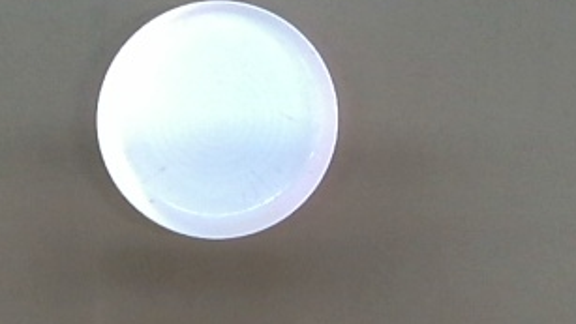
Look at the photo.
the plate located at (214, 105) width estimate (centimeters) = 18.3
